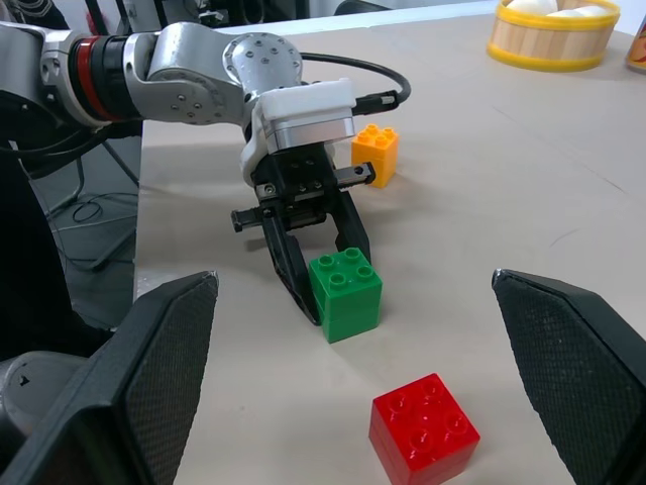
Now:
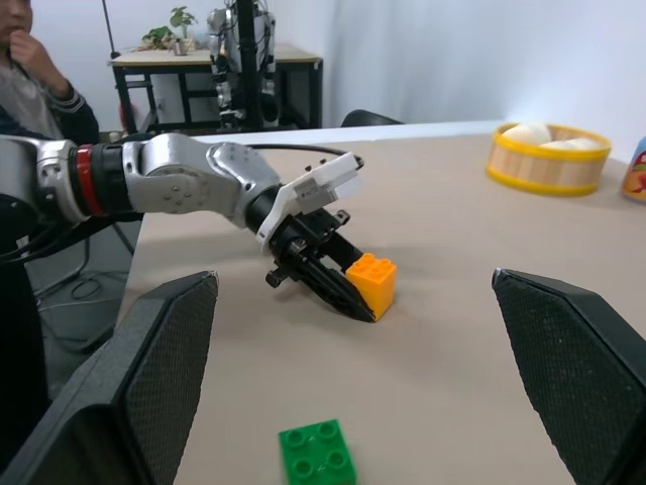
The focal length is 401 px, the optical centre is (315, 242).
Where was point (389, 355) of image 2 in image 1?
[397, 216]
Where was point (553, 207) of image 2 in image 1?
[555, 82]
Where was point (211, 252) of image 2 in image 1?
[216, 140]
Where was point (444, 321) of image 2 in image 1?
[448, 186]
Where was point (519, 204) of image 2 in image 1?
[520, 81]
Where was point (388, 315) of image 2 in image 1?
[394, 184]
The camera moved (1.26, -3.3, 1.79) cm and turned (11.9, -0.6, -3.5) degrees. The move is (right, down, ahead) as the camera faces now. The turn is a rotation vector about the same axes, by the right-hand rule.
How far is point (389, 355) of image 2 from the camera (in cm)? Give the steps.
Match in image 1: (397, 216)
Lens distortion: small
Without the rotation = (397, 216) rotated by (-11.9, 0.6, 3.5) degrees = (401, 305)
Parallax in y = 305 − 355 = -50 px
Pixels from centre = 305 − 242 = 63 px
Depth = (focal length × move down − pixels from centre × move ahead) / parallax = (401 × (-3.3) − 63 × 1.79) / (-50) = (-1323.3 − 112.77) / (-50) = -1436.07 / (-50) = 28.7 cm
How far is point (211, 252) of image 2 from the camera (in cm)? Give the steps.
Match in image 1: (216, 140)
Lens distortion: small
Without the rotation = (216, 140) rotated by (-11.9, 0.6, 3.5) degrees = (227, 220)
Parallax in y = 220 − 252 = -32 px
Pixels from centre = 220 − 242 = -22 px
Depth = (focal length × move down − pixels from centre × move ahead) / parallax = (401 × (-3.3) − (-22) × 1.79) / (-32) = (-1323.3 − (-39.38)) / (-32) = -1283.92 / (-32) = 40.1 cm
